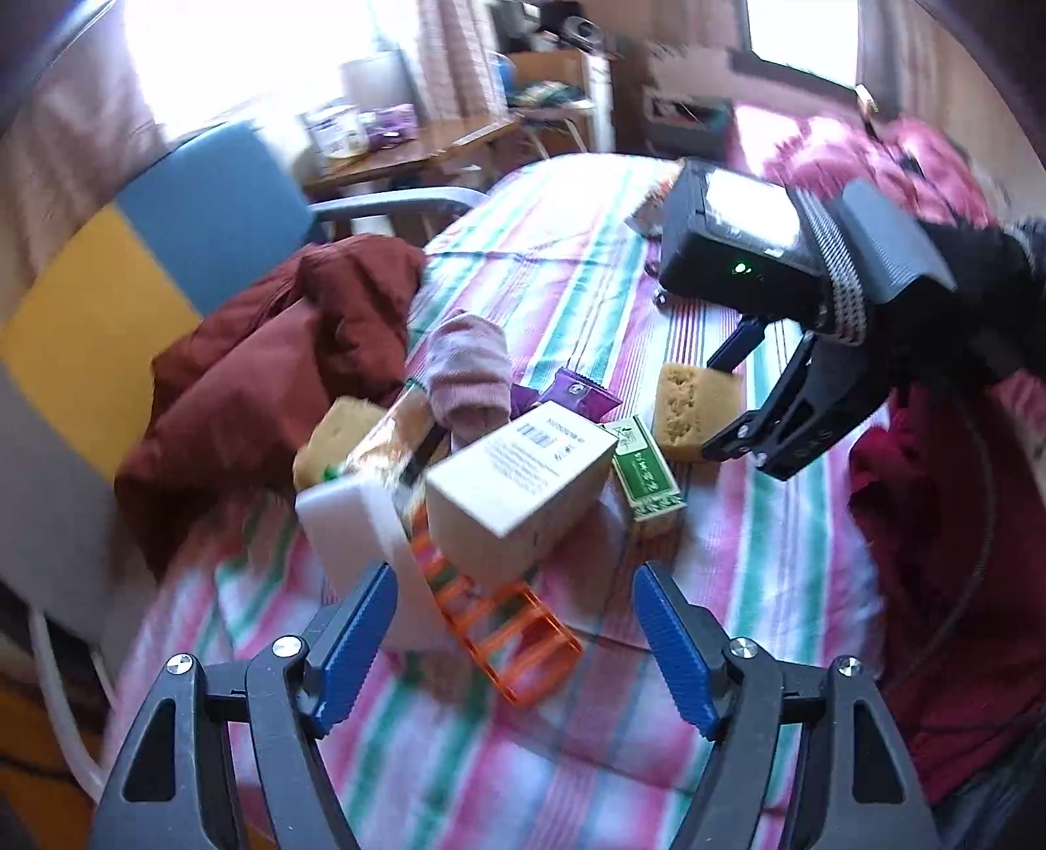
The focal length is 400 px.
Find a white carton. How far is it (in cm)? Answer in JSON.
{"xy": [516, 484], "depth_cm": 18.7}
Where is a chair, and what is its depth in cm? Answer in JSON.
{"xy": [209, 216], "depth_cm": 54.7}
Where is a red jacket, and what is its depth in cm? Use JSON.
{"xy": [274, 353], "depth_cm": 28.3}
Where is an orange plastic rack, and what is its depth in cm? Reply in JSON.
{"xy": [496, 628], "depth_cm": 20.7}
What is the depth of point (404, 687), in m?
0.203
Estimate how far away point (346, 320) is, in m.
0.315
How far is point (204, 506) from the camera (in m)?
0.293
